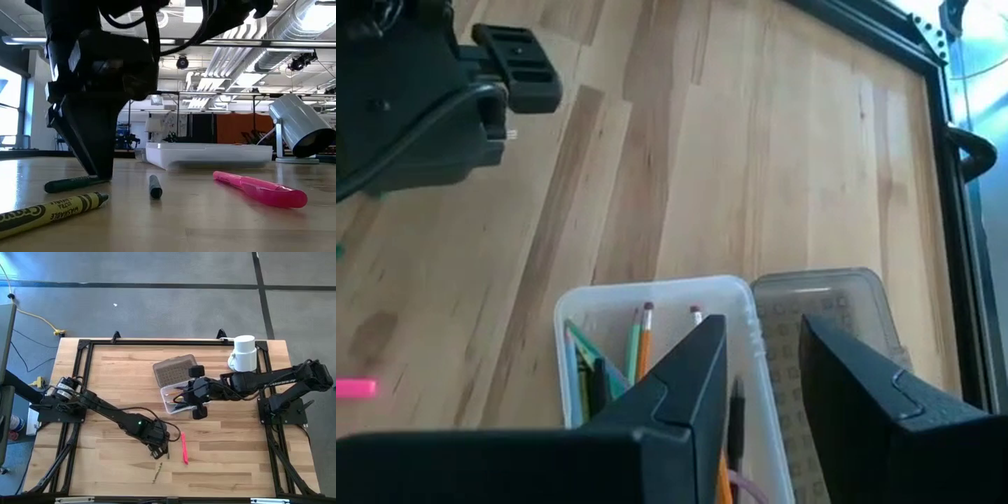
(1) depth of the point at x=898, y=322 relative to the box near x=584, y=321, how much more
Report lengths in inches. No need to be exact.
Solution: 4
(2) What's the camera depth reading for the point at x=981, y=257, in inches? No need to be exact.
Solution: 73
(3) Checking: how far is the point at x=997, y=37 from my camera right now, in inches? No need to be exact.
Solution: 102
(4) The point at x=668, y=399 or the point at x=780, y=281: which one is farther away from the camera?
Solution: point at x=780, y=281
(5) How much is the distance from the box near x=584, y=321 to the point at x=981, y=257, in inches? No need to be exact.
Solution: 83
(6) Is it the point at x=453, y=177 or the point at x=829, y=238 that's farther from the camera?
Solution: point at x=829, y=238
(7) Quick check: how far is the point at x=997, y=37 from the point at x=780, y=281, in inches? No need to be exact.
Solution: 128
